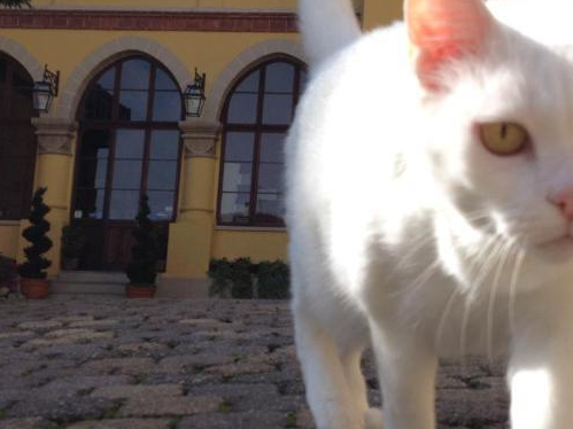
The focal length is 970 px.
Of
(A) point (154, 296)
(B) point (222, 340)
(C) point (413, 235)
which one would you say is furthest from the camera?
(A) point (154, 296)

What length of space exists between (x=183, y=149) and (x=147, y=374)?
12859 millimetres

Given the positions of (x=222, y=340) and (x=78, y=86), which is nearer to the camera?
(x=222, y=340)

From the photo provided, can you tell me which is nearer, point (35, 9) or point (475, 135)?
point (475, 135)

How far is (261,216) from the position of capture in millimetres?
16869

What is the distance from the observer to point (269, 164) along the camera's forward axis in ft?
55.7

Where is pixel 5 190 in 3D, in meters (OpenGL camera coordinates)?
(-5.00, 0.43, -17.79)

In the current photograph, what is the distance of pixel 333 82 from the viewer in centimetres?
249

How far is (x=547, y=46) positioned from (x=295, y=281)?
55.0 inches

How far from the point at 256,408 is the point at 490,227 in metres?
1.91

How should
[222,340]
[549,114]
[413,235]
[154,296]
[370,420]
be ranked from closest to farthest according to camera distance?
[549,114], [413,235], [370,420], [222,340], [154,296]

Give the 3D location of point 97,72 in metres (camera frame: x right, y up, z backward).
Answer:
(-3.37, 2.54, -17.61)

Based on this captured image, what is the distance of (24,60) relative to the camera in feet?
57.8

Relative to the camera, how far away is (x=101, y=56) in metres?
17.4

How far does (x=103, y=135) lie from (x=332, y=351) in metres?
15.5

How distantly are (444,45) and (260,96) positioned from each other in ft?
51.4

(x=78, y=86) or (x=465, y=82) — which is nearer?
(x=465, y=82)

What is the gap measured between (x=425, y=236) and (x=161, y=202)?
51.5ft

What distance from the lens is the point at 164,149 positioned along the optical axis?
17.5 m

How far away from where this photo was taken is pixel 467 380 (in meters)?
3.82

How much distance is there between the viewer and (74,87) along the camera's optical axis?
1733cm

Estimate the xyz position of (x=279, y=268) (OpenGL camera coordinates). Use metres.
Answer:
(-0.10, -0.84, -15.19)

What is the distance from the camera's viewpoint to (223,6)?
17189 mm
